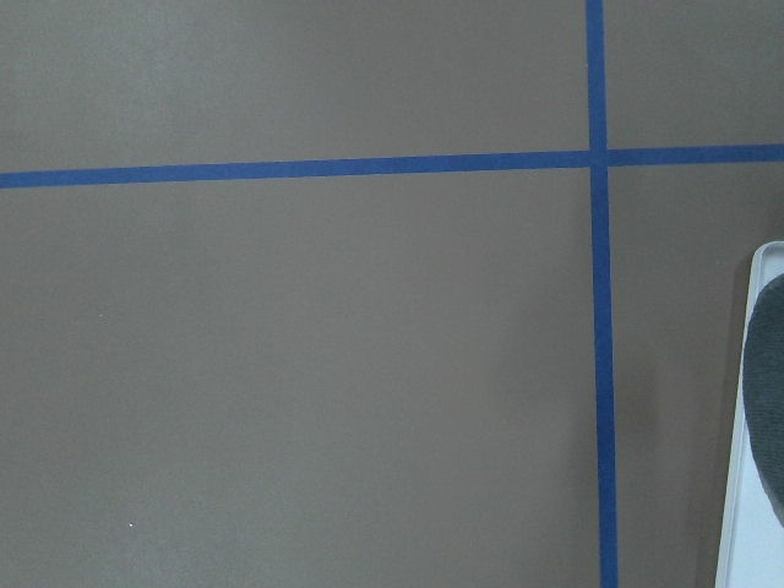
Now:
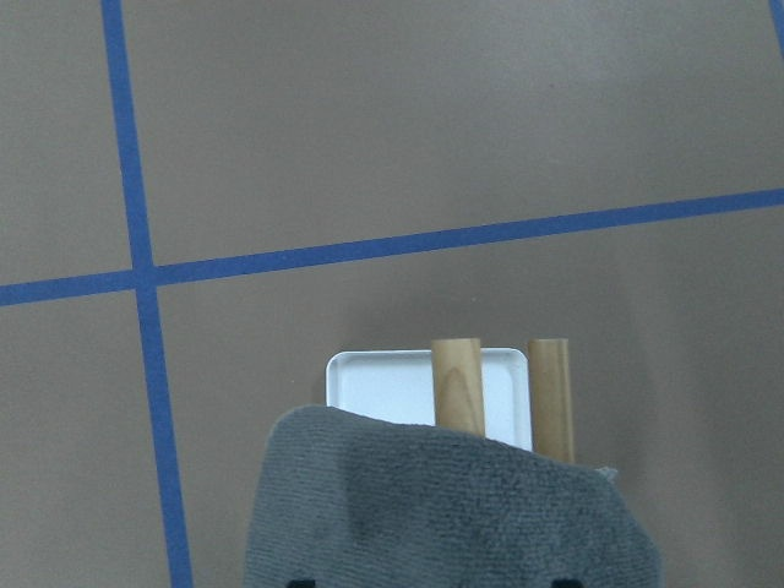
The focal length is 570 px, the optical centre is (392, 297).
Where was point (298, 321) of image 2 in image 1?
[727, 210]
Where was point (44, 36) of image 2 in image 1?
out of view
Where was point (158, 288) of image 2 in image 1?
[609, 168]
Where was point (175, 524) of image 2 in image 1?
[605, 365]
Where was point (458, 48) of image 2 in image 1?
out of view
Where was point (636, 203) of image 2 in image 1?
out of view
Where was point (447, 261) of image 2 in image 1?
out of view
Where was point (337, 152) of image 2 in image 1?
[781, 59]
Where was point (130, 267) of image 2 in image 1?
[588, 148]
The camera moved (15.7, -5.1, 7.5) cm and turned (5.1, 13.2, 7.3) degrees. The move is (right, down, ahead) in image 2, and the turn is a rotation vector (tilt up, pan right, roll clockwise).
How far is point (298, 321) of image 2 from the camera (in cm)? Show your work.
Match in image 1: (727, 210)
Lens distortion: small
With the camera's turn undone = (727, 210) rotated by (-5.1, -13.2, -7.3) degrees = (558, 238)
Parallax in x = 558 − 298 = 260 px
Pixels from centre = 558 − 392 = 166 px
Depth = (focal length × move right − pixels from centre × move ahead) / parallax = (570 × 15.7 − 166 × 7.5) / 260 = (8949 − 1245) / 260 = 7704 / 260 = 29.6 cm
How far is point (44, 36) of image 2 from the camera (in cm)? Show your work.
Match in image 1: out of view, so can't triangulate
Depth ≈ 29.3 cm
